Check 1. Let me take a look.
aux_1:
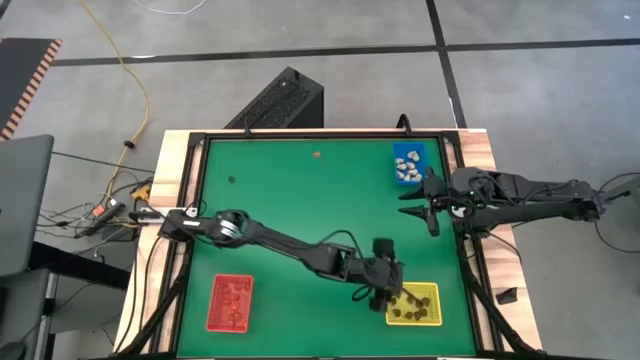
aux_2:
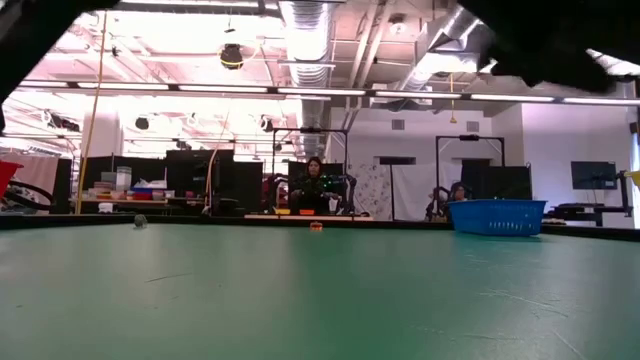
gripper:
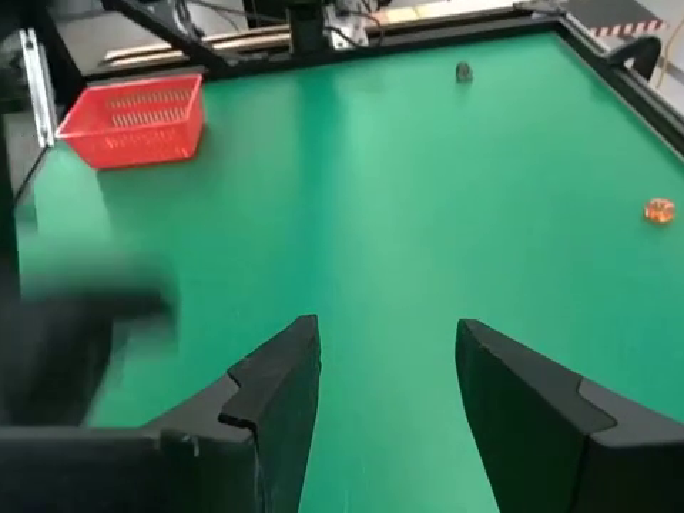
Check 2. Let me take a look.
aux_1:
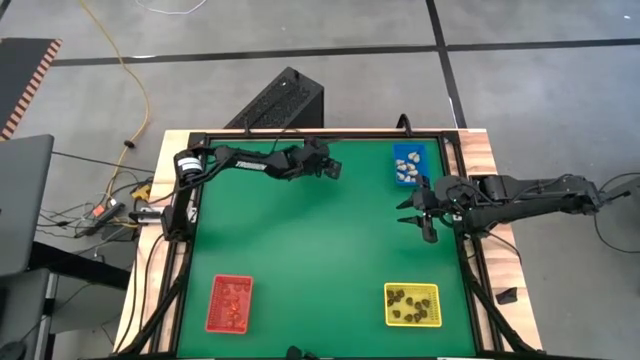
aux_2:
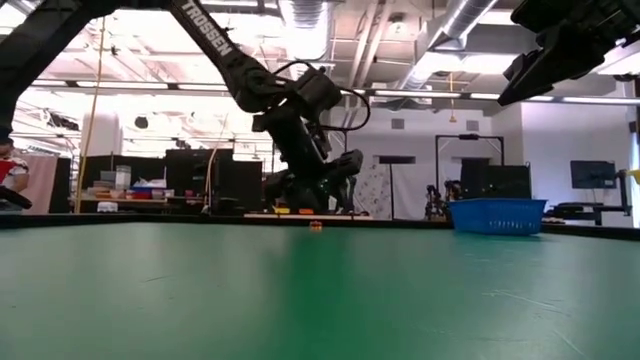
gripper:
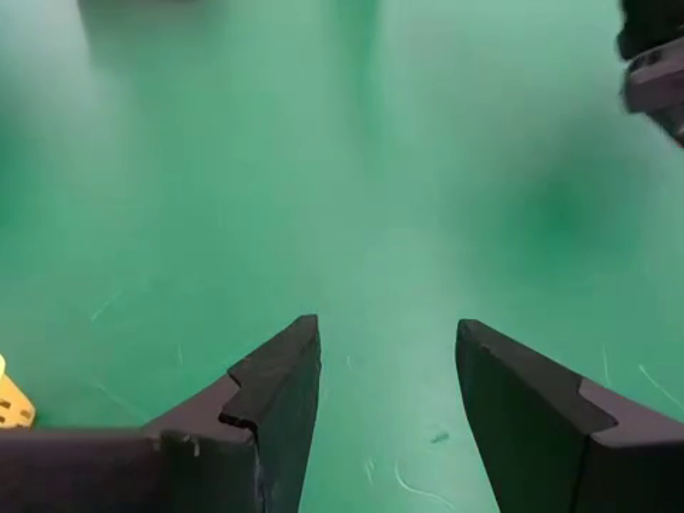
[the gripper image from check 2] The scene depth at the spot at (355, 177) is 35 cm.
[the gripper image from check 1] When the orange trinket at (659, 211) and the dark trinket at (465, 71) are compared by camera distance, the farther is the dark trinket.
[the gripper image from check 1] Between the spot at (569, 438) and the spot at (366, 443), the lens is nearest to the spot at (569, 438).
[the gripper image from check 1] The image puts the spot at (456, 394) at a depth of 32 cm.
